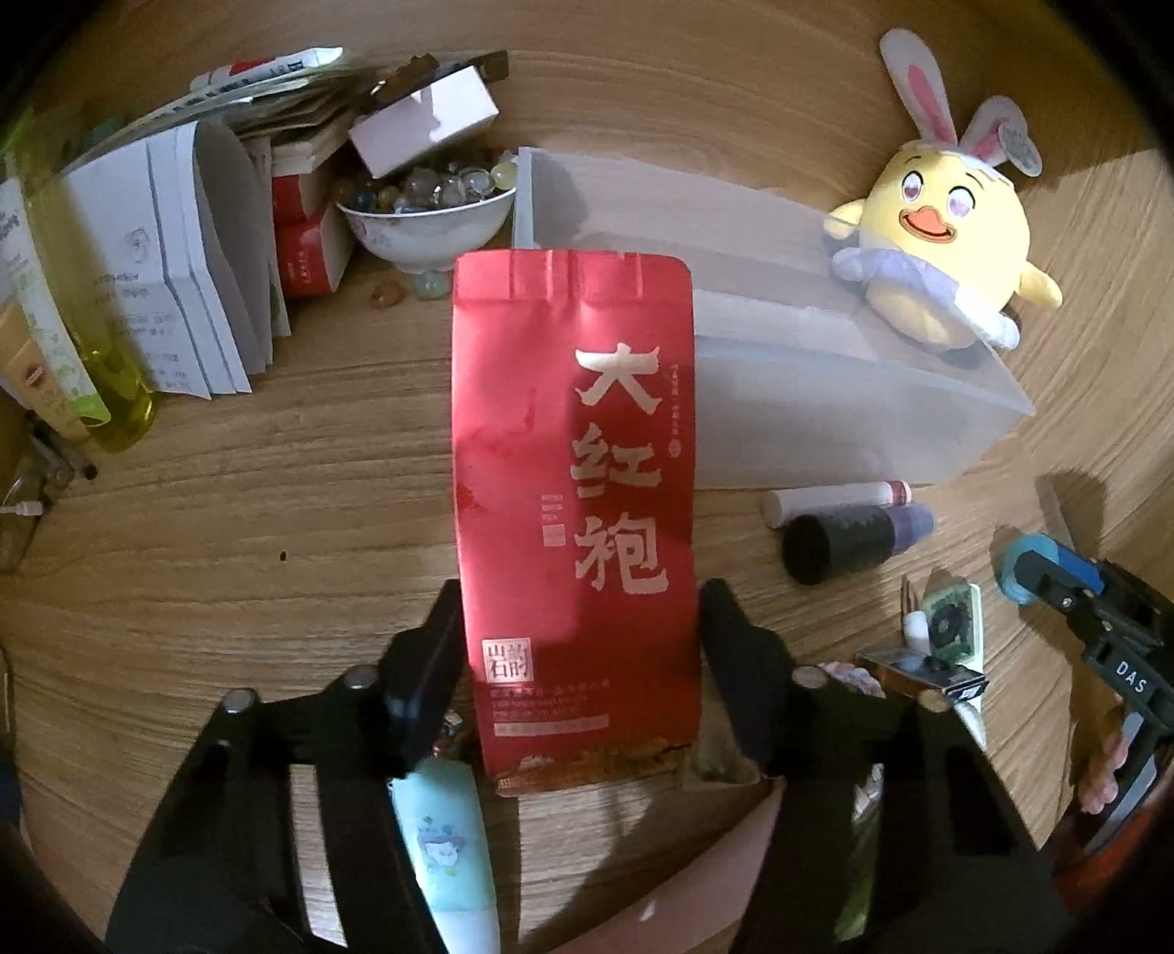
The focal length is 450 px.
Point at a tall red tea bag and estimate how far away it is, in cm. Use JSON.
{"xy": [572, 349], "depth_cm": 9.4}
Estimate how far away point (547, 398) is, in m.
0.094
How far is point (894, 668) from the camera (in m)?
0.121
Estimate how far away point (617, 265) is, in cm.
9.3
